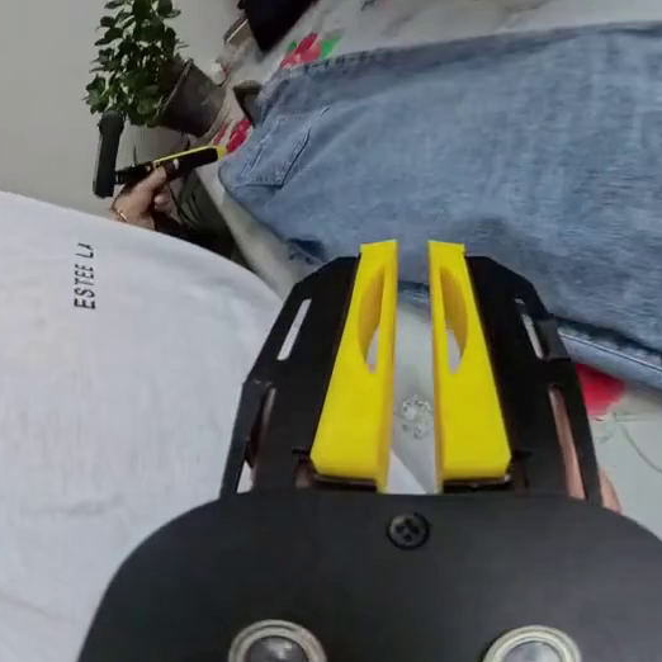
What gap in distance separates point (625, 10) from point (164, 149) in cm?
130.3

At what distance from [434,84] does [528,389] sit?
0.32m

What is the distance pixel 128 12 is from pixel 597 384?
111.8cm

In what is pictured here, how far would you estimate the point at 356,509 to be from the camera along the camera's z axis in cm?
5.4

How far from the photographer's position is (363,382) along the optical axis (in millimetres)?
78

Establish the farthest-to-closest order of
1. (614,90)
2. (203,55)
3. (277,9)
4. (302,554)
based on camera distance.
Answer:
(203,55), (277,9), (614,90), (302,554)

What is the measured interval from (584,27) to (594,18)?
1.3cm

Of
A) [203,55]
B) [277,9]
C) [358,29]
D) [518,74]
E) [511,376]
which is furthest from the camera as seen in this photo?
[203,55]

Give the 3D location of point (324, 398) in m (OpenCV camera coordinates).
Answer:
(-0.002, 0.014, 0.077)

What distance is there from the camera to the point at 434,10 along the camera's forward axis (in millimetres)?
296

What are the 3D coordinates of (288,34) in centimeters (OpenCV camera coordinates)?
(-12.8, -65.2, 62.7)

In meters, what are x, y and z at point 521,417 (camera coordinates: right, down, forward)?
(0.037, 0.019, 0.064)

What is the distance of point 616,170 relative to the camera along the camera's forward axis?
0.504ft

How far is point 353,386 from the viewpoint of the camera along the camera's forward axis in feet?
0.25

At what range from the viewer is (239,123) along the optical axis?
2.332 ft

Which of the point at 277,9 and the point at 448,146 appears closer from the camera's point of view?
the point at 448,146

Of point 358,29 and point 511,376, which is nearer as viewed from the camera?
point 511,376

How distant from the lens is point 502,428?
0.211ft

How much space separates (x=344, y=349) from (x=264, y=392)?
0.02m

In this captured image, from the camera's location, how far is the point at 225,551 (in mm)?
51

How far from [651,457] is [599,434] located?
0.111 ft

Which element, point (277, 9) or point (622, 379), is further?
point (277, 9)

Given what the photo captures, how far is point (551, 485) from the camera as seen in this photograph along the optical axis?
0.178ft
